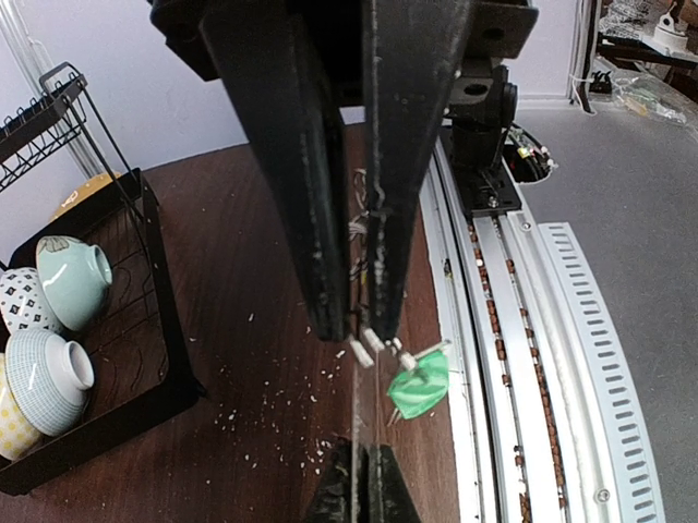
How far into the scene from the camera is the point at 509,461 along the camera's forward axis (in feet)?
0.76

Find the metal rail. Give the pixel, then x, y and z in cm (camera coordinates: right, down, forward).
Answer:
(545,360), at (15.6, 7.4, 27.5)

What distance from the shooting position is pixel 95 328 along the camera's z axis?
14.15 inches

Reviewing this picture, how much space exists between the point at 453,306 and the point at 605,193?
26.5cm

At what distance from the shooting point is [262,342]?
0.33 meters

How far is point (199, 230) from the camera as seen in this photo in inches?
18.08

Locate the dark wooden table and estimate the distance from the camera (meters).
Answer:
(252, 327), 0.346 meters

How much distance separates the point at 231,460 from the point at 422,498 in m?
0.15

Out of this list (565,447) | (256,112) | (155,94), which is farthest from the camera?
(155,94)

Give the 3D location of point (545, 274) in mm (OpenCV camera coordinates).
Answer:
(183, 2, 328)

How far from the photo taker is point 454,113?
364 millimetres

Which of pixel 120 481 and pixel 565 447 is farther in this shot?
pixel 120 481

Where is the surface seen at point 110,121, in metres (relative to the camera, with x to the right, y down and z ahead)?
(-0.513, -0.311, 0.594)

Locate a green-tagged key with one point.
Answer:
[421,385]

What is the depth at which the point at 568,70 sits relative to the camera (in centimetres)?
51.6

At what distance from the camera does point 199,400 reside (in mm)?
303

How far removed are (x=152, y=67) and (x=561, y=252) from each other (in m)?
0.70

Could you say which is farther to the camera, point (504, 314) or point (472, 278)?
point (472, 278)

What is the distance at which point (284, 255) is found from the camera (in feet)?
1.32
